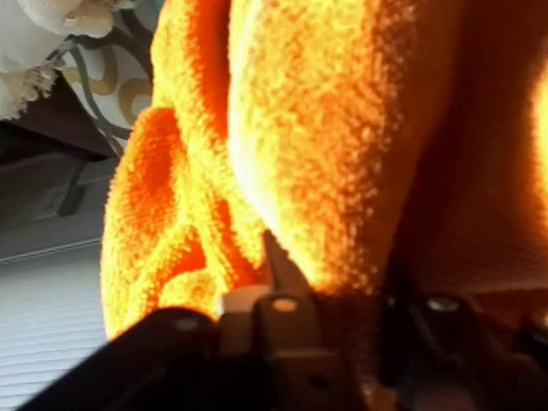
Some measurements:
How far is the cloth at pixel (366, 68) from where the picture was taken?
0.14 metres
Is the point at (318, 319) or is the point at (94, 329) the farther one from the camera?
the point at (94, 329)
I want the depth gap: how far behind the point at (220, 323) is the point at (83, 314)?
1.03 metres
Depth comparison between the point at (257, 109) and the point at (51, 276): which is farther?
the point at (51, 276)
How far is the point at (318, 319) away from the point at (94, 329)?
1.06 metres
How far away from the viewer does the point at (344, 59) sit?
0.14 metres
